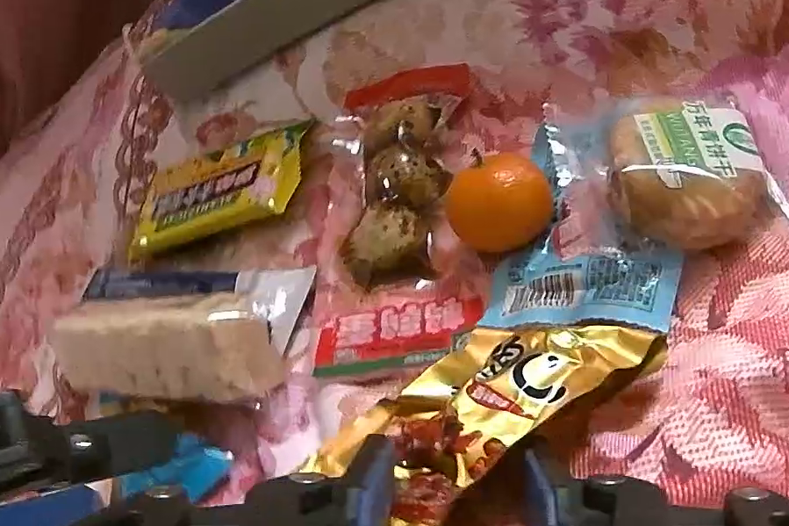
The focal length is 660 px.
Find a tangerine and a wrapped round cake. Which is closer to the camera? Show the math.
Tangerine: pixel (500, 202), depth: about 21.9 cm
Wrapped round cake: pixel (687, 177), depth: about 17.8 cm
Comparison: 17.8 < 21.9
Answer: wrapped round cake
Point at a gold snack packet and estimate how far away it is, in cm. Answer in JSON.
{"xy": [520, 384], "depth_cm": 14.6}
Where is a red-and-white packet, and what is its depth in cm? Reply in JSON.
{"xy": [398, 340], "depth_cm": 22.5}
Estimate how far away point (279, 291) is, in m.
0.259
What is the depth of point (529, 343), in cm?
15.7
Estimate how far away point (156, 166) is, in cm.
35.3
